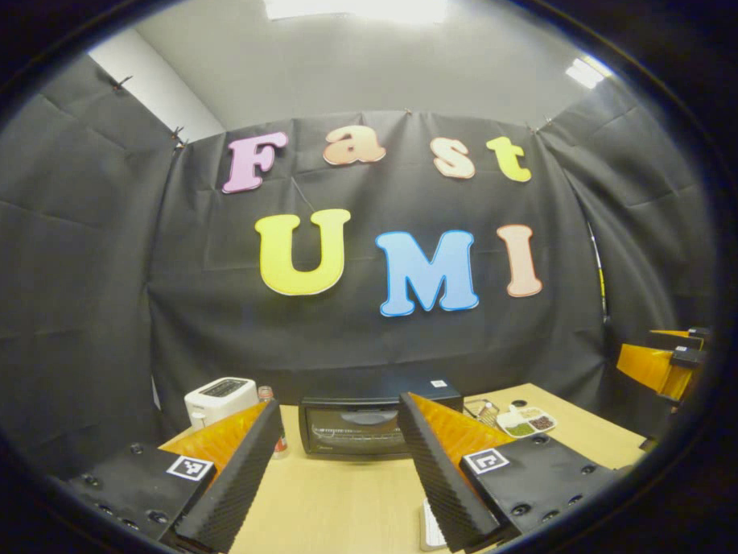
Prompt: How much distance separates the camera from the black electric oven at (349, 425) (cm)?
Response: around 48.4 cm

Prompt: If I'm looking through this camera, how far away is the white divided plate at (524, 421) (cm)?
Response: around 53.0 cm

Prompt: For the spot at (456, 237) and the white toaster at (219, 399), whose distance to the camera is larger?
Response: the spot at (456, 237)

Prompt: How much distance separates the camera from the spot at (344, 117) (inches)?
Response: around 41.7 in

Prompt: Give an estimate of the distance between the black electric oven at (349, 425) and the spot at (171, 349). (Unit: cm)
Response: around 83.0 cm

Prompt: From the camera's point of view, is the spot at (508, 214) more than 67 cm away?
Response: yes

